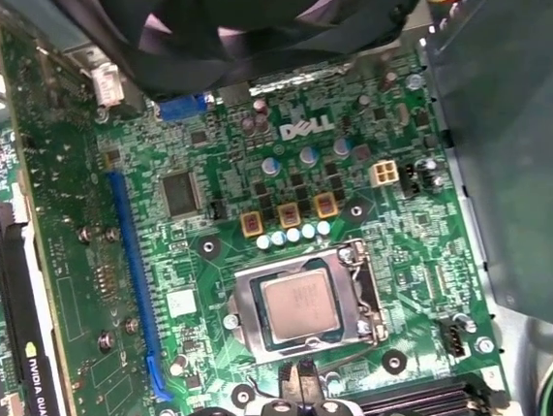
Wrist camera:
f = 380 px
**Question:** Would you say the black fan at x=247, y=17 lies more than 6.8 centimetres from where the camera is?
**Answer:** Yes

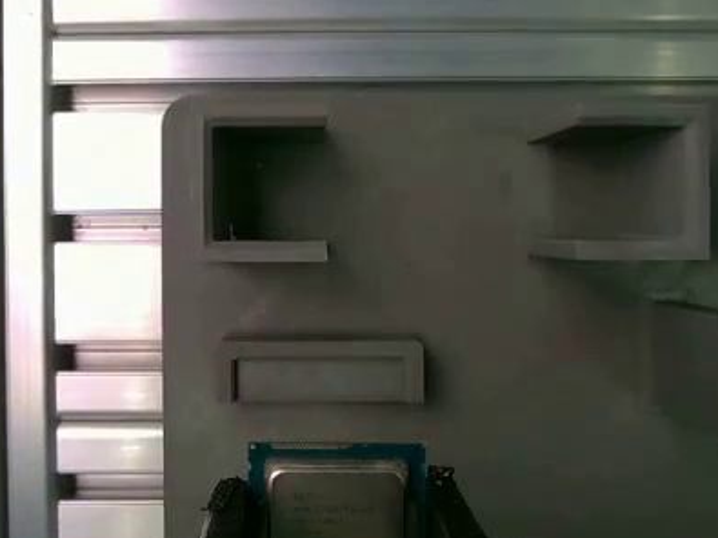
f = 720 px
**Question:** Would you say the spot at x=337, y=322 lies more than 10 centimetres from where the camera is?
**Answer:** Yes

